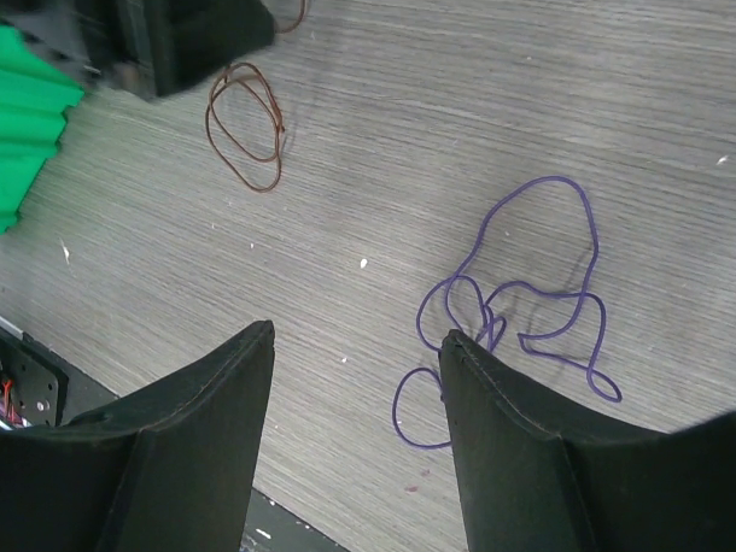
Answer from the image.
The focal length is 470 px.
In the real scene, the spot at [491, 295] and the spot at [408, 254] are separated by 5.0 cm, point to point.
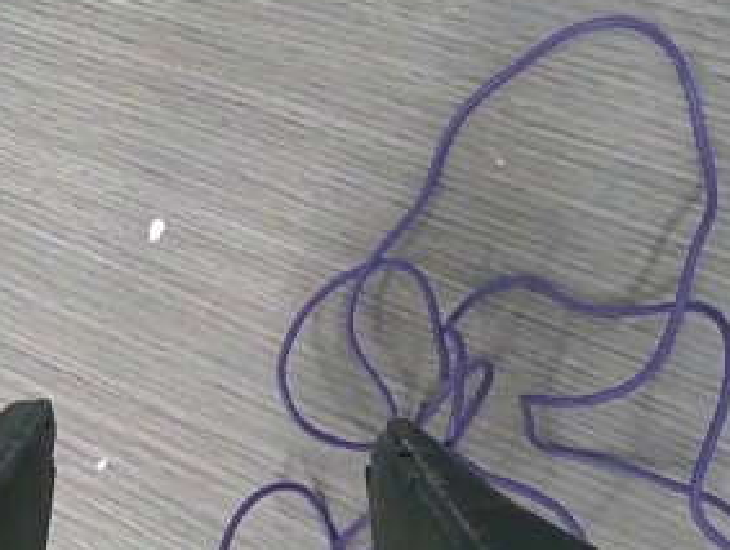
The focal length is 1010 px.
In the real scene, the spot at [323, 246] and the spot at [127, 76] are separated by 6.3 cm, point to point.
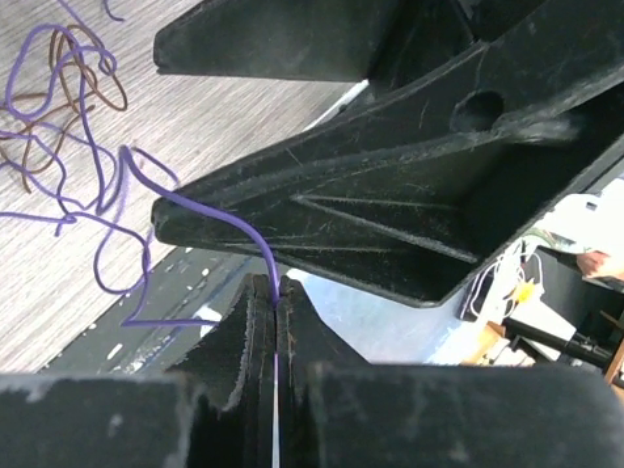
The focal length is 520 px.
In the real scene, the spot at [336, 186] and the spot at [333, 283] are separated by 43.1 cm, point to point.
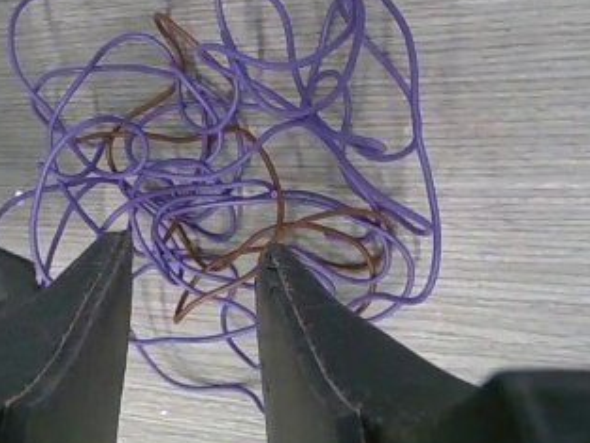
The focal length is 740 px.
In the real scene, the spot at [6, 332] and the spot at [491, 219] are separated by 16.2 cm, point to point.
